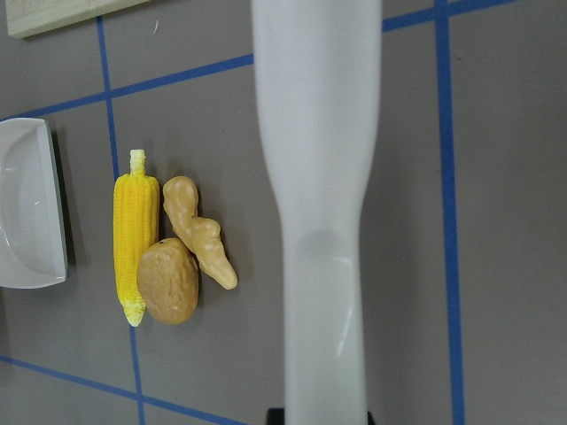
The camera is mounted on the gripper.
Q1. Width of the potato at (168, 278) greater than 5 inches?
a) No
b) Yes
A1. a) No

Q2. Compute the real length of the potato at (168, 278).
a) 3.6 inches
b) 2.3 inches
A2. a) 3.6 inches

